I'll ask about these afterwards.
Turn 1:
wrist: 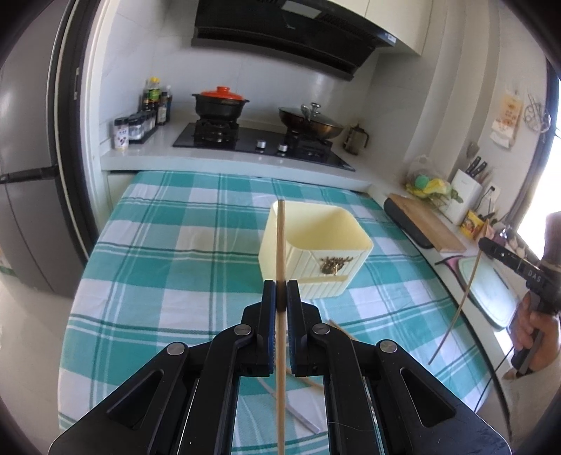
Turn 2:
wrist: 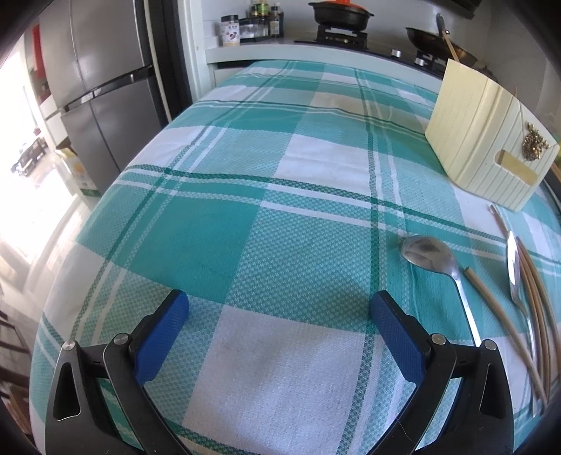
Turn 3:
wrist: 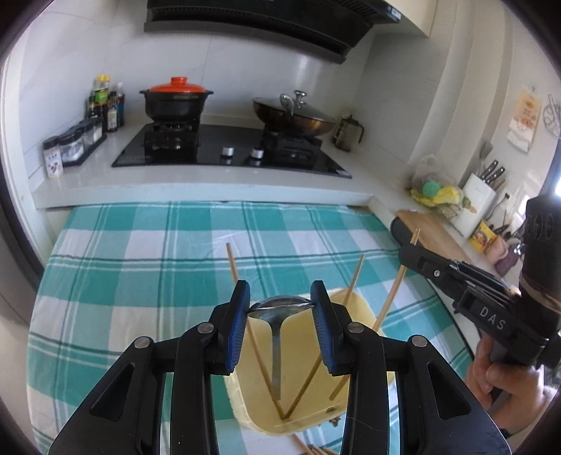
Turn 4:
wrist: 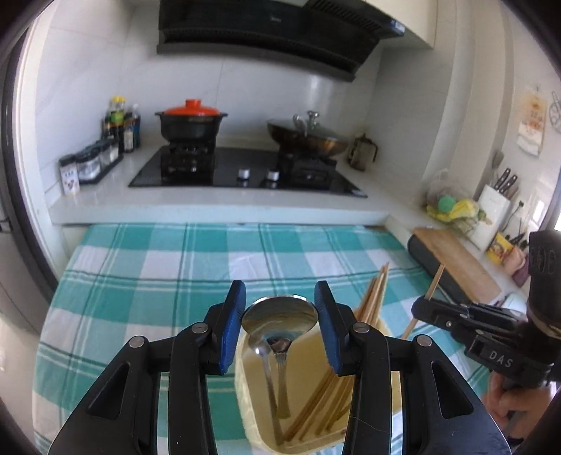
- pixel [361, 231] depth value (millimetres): 604
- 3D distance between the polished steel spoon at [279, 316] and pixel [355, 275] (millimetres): 395
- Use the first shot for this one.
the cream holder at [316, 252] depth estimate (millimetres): 293
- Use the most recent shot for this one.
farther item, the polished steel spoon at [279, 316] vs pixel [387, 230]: pixel [387, 230]
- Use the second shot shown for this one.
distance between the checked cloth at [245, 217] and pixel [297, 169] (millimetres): 62
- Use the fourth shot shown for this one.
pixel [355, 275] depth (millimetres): 454
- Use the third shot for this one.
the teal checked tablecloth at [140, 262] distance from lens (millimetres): 325
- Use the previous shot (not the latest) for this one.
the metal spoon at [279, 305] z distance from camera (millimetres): 93
